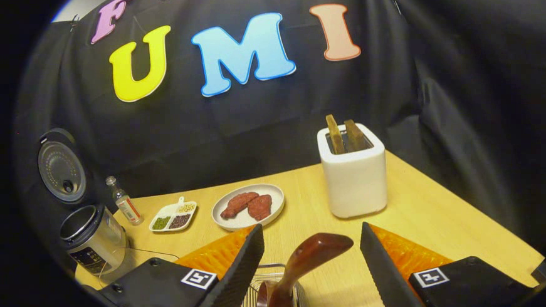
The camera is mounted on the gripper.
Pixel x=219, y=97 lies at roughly 71.1 centimeters from the camera.
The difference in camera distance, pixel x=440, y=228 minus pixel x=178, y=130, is -48.7 centimeters.
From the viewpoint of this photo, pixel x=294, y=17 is 63.0 centimeters away.
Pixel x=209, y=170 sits 78.9 centimeters from the camera.
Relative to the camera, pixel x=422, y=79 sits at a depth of 61.8 centimeters.
